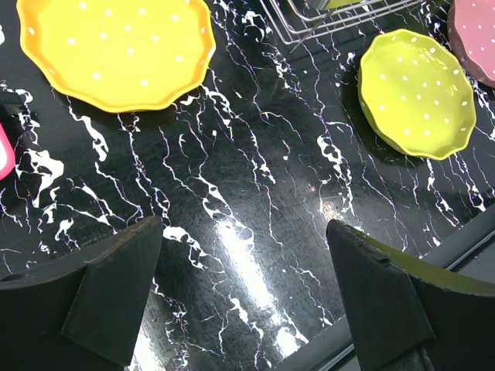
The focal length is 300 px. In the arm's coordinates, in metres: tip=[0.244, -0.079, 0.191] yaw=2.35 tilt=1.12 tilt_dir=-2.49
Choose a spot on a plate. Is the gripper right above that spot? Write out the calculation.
Plate: at (121, 56)
Spot straight below the gripper: (201, 245)
Offset right in the image: about -0.100 m
Offset up in the image: about 0.199 m
Image right, in the arm's axes = (cos(yaw), sin(yaw)) = (cos(2.35), sin(2.35)) = (-0.703, 0.711)
Image up, in the arm's axes = (-sin(yaw), cos(yaw)) = (-0.711, -0.703)
Move = offset right * image right + offset up * image up = -0.100 * (-0.703, 0.711) + 0.199 * (-0.711, -0.703) = (-0.071, -0.211) m
New position = tip + move = (0.244, -0.079) + (-0.071, -0.211) = (0.173, -0.290) m
Distance to move = sqrt((-0.071)^2 + (-0.211)^2) = 0.223 m
Lined up (within 0.02 m)? 0.223 >= 0.02, so no
